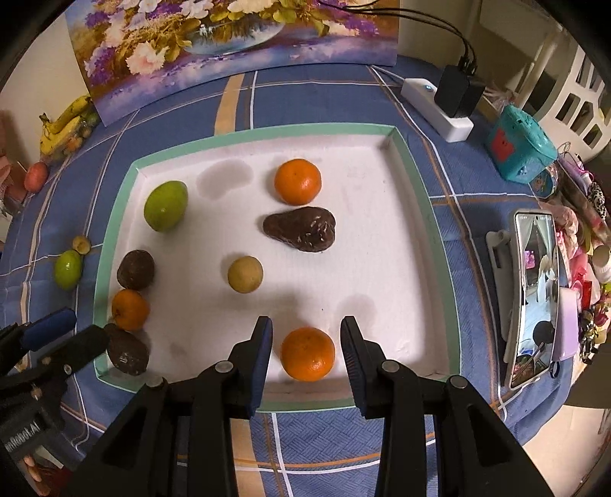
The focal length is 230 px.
Query: Judging by the image, how wide do you think the orange at [308, 351] is?
Result: 0.034m
Query: depth from camera for the orange at [308, 351]
Result: 0.133m
